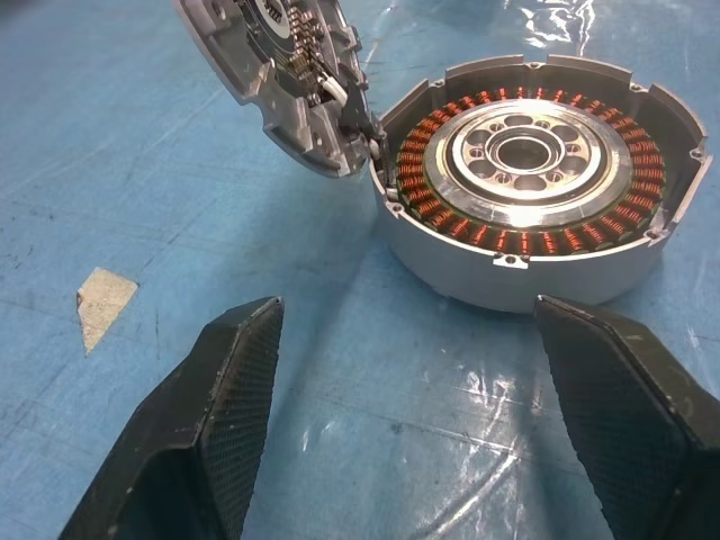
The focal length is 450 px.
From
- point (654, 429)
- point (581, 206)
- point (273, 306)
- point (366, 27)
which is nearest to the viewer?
point (654, 429)

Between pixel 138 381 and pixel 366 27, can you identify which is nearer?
pixel 138 381

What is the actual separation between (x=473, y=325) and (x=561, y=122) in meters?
0.072

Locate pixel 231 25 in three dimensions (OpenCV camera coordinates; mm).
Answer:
(-25, -47, 84)

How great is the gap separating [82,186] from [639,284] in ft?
0.737

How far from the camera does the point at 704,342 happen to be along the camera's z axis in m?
0.122

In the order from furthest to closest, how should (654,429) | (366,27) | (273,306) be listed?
(366,27) > (273,306) > (654,429)

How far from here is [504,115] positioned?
0.146m

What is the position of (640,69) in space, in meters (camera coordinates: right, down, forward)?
(0.130, -0.094, 0.203)

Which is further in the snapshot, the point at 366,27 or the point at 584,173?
the point at 366,27

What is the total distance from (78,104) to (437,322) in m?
0.240

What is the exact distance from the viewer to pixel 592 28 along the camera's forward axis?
0.744ft

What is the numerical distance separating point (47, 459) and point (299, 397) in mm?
73

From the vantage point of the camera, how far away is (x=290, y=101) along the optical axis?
0.330 feet

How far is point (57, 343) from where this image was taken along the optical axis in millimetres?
148

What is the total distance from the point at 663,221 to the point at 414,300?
2.83 inches

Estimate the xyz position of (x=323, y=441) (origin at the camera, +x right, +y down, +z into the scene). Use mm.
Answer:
(-10, 45, 117)

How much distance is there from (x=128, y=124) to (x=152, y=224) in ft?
0.274

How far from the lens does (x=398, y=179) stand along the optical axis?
0.456 feet

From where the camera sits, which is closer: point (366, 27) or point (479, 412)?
point (479, 412)

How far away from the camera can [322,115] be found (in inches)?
4.47

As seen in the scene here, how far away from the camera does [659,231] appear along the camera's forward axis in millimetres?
111

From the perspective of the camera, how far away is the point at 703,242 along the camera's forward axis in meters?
0.142
